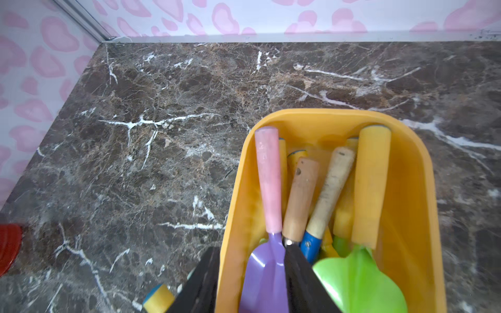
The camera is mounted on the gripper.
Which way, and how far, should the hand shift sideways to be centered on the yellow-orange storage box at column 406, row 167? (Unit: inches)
5.7 inches right to line up with the yellow-orange storage box at column 406, row 167.
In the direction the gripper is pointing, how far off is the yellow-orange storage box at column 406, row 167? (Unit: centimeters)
7.9 centimeters in the pointing direction.
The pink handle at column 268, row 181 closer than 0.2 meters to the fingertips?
yes
